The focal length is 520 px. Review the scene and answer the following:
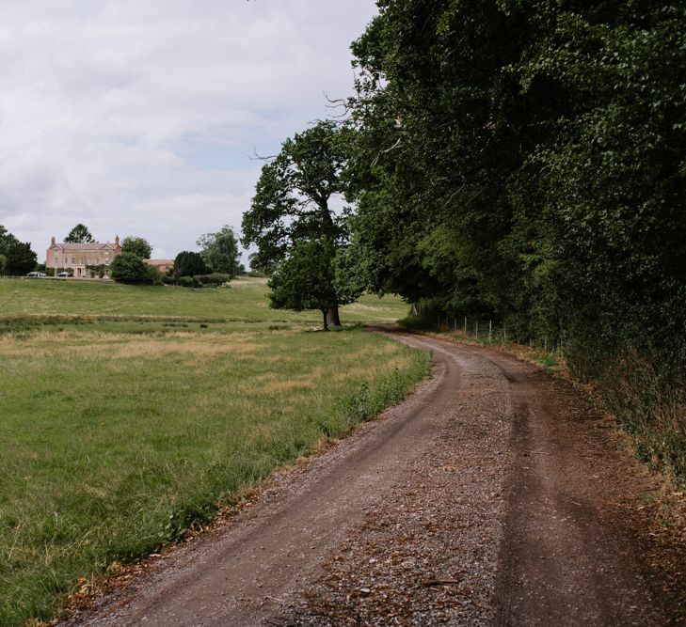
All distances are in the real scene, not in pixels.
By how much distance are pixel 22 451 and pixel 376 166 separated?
12808mm

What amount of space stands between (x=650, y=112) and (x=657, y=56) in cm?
88

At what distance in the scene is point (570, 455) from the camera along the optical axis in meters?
9.38

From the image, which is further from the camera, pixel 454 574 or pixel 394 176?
pixel 394 176

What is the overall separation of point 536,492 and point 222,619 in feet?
15.8

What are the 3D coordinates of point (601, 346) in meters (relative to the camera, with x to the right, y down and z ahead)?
(7.25, 0.92, 14.57)

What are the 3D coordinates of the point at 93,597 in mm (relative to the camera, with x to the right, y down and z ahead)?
(-2737, 3119, 5707)

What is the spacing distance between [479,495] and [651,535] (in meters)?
2.15

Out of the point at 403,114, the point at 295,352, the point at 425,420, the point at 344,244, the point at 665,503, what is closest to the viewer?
the point at 665,503

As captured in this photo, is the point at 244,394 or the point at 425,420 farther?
the point at 244,394

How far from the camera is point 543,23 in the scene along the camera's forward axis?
404 inches

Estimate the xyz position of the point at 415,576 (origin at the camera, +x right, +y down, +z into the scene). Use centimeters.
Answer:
(74, 269, 531)

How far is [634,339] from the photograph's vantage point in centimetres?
1166

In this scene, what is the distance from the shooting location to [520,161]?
1501 cm

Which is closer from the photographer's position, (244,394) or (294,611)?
(294,611)

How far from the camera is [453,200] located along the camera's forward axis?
1728 cm

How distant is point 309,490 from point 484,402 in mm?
7375

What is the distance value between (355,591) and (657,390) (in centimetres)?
752

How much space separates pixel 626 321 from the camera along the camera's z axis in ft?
39.9

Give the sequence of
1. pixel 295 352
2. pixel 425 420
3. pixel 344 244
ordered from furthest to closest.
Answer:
pixel 344 244 > pixel 295 352 > pixel 425 420

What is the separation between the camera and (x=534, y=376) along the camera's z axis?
18.9m

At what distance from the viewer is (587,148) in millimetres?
8547

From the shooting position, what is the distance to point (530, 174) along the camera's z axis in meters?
14.6
